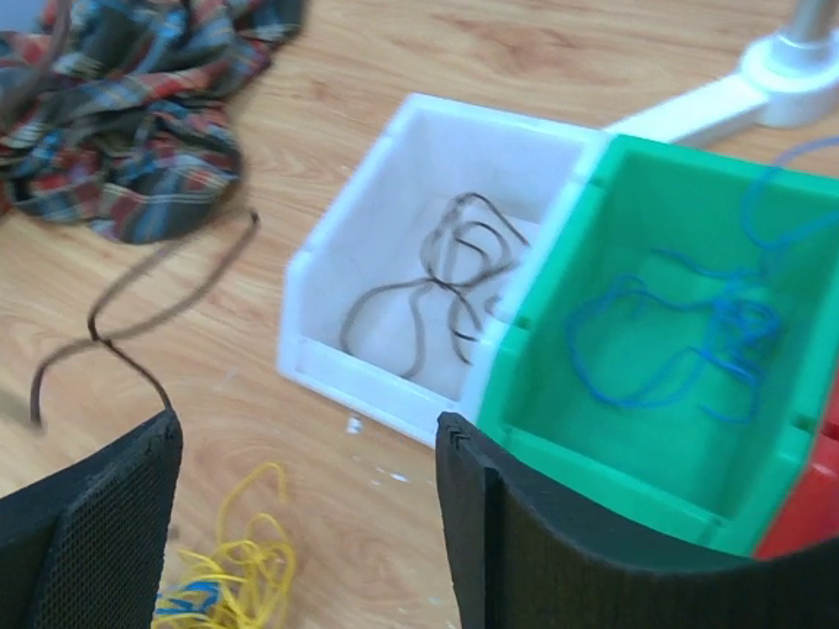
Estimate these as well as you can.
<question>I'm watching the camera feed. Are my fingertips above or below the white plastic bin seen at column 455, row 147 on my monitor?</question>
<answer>below</answer>
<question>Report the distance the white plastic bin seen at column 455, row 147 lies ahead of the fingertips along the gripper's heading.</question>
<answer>0.258 m</answer>
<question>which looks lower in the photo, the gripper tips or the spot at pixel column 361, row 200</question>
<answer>the gripper tips</answer>
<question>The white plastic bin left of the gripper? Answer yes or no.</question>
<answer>no</answer>
